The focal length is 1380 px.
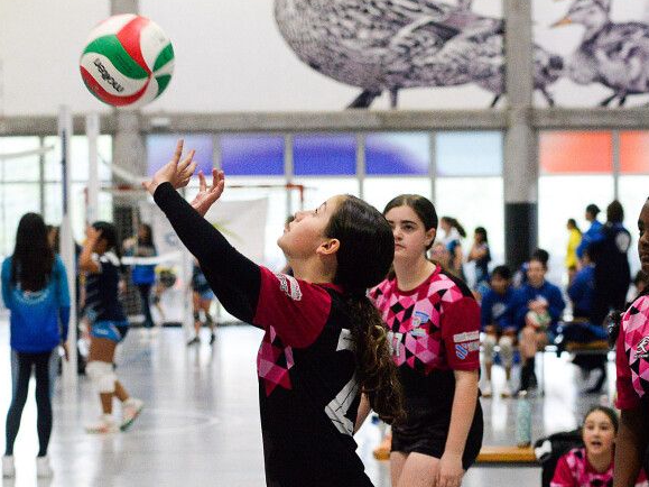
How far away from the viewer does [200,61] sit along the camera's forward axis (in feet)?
84.3

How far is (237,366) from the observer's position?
17.1 m

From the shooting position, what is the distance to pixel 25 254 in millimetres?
9328

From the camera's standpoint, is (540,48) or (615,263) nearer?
(615,263)

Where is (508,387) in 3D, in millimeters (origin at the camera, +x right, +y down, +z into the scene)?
(1846, 1447, 13846)

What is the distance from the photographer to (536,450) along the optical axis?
7035 mm

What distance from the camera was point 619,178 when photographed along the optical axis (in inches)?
1004

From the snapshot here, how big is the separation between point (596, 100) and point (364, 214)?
22.6 m

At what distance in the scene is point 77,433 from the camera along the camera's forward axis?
450 inches

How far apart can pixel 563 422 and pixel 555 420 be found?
0.14m

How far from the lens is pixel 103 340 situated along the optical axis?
11.2 meters

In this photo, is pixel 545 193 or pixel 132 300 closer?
pixel 132 300

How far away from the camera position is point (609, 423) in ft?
21.7

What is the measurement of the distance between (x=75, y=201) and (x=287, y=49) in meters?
5.04

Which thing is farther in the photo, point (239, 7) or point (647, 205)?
point (239, 7)

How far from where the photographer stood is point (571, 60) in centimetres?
2518

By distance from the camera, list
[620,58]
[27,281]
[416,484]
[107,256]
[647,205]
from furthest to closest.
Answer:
1. [620,58]
2. [107,256]
3. [27,281]
4. [416,484]
5. [647,205]

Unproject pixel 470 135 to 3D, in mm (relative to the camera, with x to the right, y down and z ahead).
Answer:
(2697, -2002, 25526)

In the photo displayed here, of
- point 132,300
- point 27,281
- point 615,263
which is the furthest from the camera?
point 132,300

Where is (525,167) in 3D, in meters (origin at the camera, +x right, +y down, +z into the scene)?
(3.65, -1.38, 25.08)

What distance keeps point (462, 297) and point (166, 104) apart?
21352 millimetres

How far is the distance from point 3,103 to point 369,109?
22.0 feet

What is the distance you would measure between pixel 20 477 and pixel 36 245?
155 centimetres
